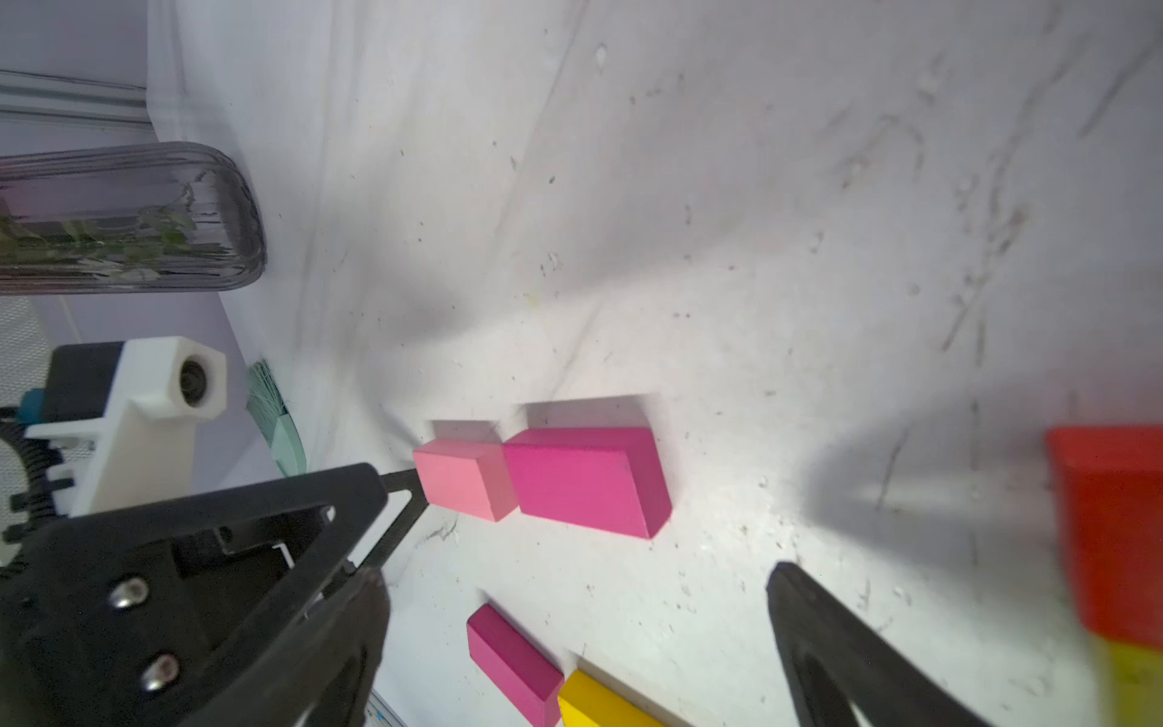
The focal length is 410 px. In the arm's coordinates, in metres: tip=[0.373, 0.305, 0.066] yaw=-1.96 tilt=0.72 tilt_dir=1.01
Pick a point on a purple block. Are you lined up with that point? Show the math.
Purple block: pixel (587, 475)
Where the gripper would land if lowered straight down: (657, 505)
Error right in the image ≈ -0.023 m
Error up in the image ≈ 0.003 m
Image right, in the arm's axes = (cos(yaw), sin(yaw)) = (cos(-1.96), sin(-1.96)) = (-0.379, -0.925)
Image up, in the arm's axes = (-sin(yaw), cos(yaw)) = (0.925, -0.379)
Move = error right × image right + error up × image up = -0.023 × (-0.379, -0.925) + 0.003 × (0.925, -0.379) = (0.011, 0.020) m
Goal = tip + move = (0.373, 0.305) + (0.011, 0.020) = (0.384, 0.325) m
Distance to move = √(0.011² + 0.020²) = 0.023 m
Lined up (within 0.02 m)? 0.023 ≥ 0.02, so no
